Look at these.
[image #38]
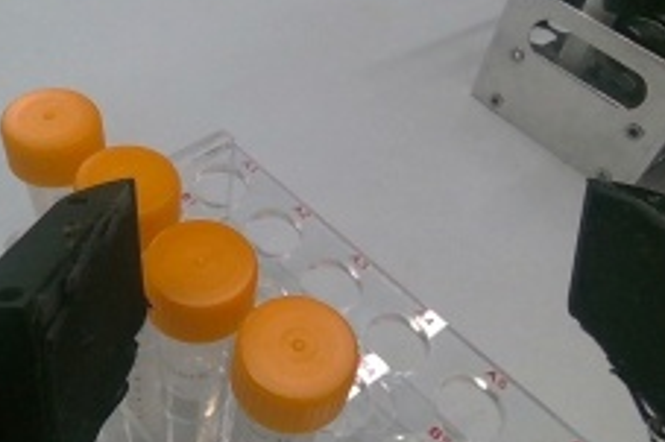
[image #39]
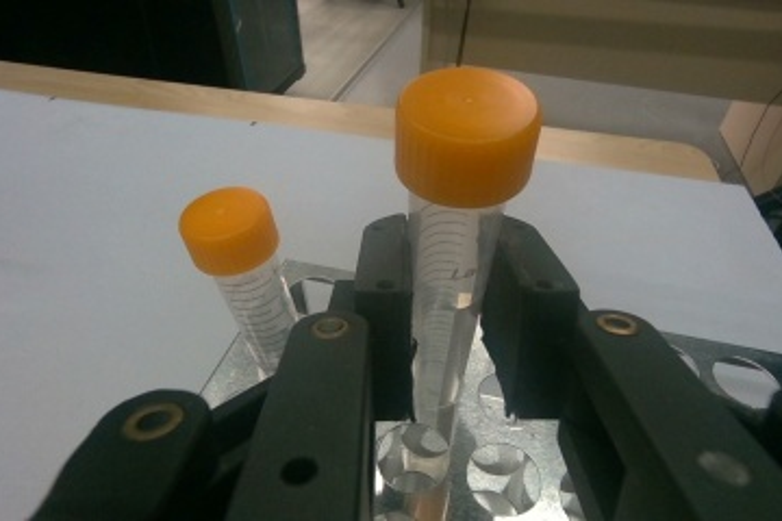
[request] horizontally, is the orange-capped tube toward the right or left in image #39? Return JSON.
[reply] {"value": "left"}
